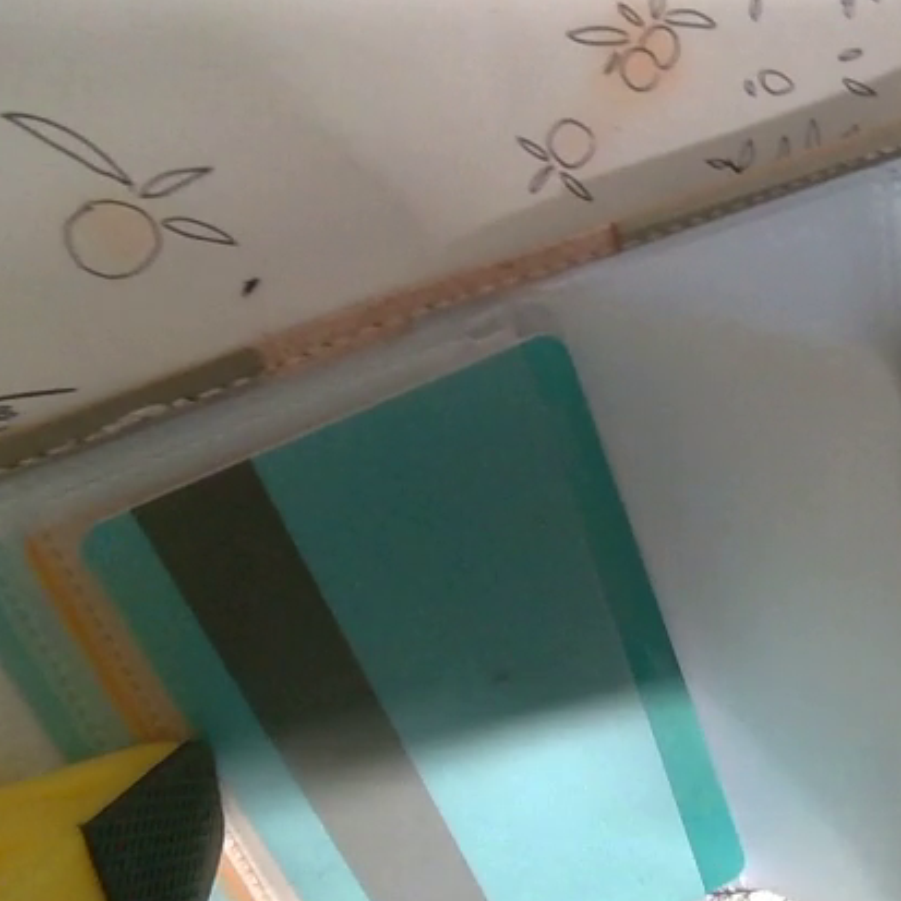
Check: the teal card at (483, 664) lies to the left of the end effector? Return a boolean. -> True
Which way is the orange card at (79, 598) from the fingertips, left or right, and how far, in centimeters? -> 5.1 centimeters left
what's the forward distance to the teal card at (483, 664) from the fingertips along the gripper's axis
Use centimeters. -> 1.3 centimeters
